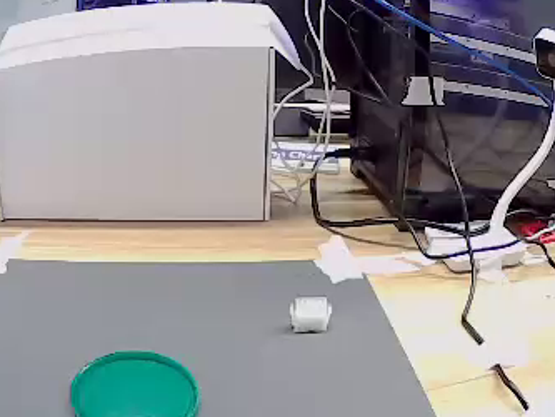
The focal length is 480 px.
[INFO] the green plate at (132, 399) z-depth (mm): 260
[INFO] measured depth of pixel (202, 231) (mm): 508
[INFO] deeper object, pixel (214, 164) vs pixel (500, 416): pixel (214, 164)
[INFO] lens-to-pixel (517, 117) distance (mm): 485
[INFO] measured depth of pixel (162, 159) (mm): 493
[INFO] pixel (435, 319) depth (mm): 358
[INFO] pixel (372, 391) distance from lens (mm): 282
